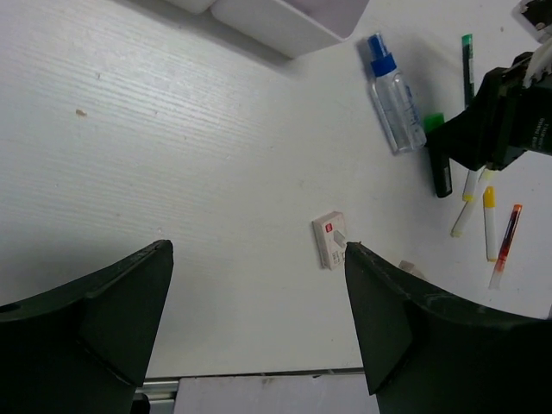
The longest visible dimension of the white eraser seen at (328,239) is 2.4in.
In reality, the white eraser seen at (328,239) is 1.2in wide.
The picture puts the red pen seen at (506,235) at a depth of 21.2in.
